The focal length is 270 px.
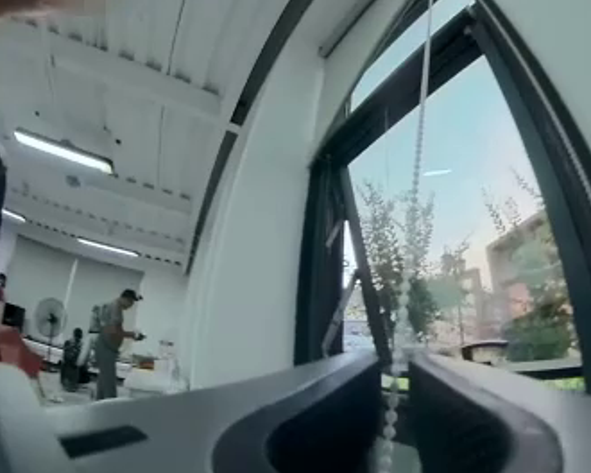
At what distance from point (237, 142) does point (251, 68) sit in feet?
2.262

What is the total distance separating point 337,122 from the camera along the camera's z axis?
852 millimetres

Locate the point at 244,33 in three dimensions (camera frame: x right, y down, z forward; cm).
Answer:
(-41.0, -126.7, 154.9)

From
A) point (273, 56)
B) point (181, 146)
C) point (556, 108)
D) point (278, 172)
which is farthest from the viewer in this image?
point (181, 146)

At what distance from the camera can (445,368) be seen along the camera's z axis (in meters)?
0.077

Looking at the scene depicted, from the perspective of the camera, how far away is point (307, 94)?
1.105 m

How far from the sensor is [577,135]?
0.179 metres

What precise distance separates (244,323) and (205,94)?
1.945m

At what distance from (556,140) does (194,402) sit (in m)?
0.390

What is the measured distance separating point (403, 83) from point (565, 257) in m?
0.606

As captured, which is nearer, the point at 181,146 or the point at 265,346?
the point at 265,346

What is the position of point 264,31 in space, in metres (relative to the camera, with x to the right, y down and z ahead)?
(-0.247, -1.111, 1.331)

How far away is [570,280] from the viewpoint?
0.193 metres

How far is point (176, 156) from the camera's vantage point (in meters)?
2.890

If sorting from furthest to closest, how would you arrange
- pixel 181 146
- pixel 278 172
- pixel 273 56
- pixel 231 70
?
pixel 181 146, pixel 231 70, pixel 273 56, pixel 278 172

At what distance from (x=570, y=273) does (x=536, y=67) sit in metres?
0.298

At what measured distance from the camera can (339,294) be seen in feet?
2.799

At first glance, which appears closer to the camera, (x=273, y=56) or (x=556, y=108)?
(x=556, y=108)

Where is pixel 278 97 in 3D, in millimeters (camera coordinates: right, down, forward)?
(-92, -542, 1032)

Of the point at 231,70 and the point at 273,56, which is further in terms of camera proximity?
the point at 231,70

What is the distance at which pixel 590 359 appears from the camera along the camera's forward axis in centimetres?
15.5

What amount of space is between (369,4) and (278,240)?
3.543 ft

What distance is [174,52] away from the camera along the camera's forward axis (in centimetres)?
176.1
